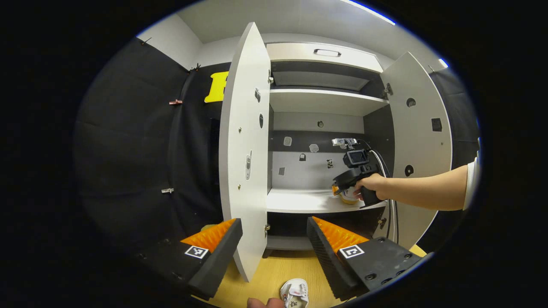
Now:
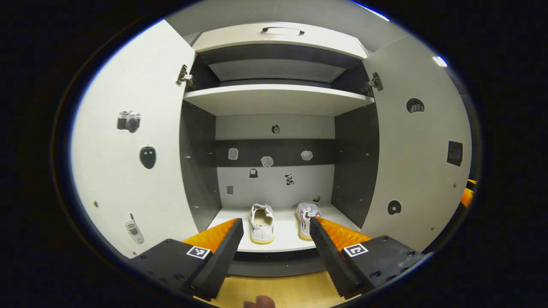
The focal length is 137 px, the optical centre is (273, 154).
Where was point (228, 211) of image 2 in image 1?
[277, 190]
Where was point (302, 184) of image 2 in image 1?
[339, 168]
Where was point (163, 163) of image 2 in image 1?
[262, 128]
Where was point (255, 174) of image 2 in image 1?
[304, 158]
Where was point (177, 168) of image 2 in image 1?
[265, 136]
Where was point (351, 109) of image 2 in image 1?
[374, 110]
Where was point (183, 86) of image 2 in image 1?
[269, 84]
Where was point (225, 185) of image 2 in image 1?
[278, 167]
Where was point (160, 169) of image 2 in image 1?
[261, 131]
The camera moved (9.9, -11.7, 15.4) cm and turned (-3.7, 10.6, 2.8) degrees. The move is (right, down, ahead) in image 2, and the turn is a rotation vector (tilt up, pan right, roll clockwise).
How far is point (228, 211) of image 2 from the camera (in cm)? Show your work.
In image 1: (277, 190)
Lens distortion: too large to triangulate
Depth by eye ≈ 50.8 cm
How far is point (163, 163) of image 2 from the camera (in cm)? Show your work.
In image 1: (262, 128)
Lens distortion: too large to triangulate
Depth by eye ≈ 18.9 cm
